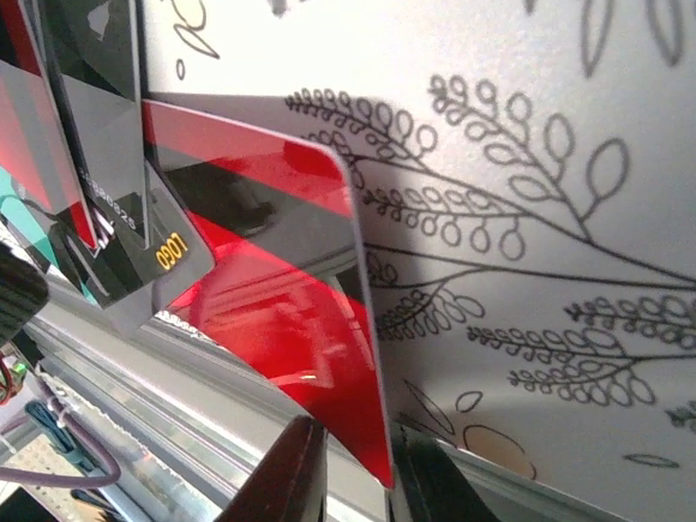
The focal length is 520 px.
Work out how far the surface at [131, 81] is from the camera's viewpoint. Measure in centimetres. Roughly 7.1 centimetres.
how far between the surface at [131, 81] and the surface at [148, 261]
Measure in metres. Roughly 0.044 metres.
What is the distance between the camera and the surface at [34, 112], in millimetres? Roughly 101 millimetres.
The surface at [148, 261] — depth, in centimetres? Roughly 10.6 centimetres.
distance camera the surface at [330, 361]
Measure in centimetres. Roughly 7.6 centimetres.
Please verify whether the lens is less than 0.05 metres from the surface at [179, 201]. No.
